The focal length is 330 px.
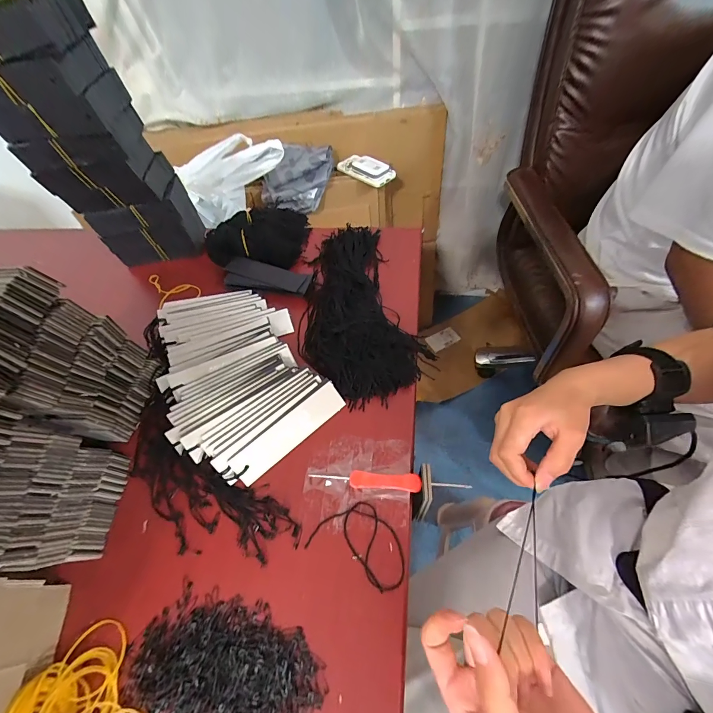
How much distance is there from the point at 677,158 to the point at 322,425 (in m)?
0.646

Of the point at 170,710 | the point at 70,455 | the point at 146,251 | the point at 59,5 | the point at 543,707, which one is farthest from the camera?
the point at 146,251

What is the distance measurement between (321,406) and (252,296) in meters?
0.190

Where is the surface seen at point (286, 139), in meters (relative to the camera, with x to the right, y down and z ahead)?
(-0.210, -0.650, 0.987)

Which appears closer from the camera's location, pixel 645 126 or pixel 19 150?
pixel 19 150

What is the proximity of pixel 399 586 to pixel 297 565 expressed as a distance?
8.7cm

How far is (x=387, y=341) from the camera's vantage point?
0.393 m

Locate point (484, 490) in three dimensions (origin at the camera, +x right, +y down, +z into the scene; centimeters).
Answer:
(37.8, 39.6, 97.3)

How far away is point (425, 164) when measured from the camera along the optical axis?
97.8cm

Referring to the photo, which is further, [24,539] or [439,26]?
[439,26]

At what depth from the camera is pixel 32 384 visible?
0.259 m

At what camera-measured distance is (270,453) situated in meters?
0.335

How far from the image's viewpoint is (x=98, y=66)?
0.371 meters

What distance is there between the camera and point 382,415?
0.352 metres

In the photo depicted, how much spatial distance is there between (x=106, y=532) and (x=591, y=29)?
3.483 feet

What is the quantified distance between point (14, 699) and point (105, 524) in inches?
4.48

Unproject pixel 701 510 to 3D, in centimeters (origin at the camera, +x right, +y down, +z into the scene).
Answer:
(24.8, 11.1, 23.7)

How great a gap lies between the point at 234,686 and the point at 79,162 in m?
0.566

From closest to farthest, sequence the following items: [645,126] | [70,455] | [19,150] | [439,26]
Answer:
1. [70,455]
2. [19,150]
3. [645,126]
4. [439,26]

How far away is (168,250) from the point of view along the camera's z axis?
53.0cm

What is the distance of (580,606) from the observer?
0.343 meters

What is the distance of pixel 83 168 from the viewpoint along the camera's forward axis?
1.364 ft

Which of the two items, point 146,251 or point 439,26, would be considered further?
point 439,26
